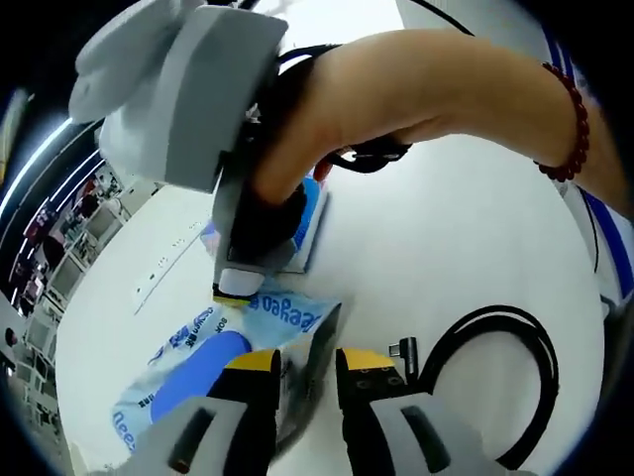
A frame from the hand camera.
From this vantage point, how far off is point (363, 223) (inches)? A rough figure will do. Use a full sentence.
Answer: Relative to the camera, point (363, 223) sits at a depth of 8 in.
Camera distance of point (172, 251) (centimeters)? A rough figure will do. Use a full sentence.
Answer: The z-distance from the camera to point (172, 251) is 28 cm.
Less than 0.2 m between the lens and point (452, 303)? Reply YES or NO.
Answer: YES
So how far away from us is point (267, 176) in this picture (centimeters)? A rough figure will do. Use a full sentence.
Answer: In camera coordinates, point (267, 176) has a depth of 6 cm.
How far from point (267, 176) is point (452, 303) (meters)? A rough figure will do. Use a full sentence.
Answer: The straight-line distance between point (452, 303) and point (267, 176) is 0.15 m.
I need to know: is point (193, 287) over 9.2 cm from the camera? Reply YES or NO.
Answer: YES
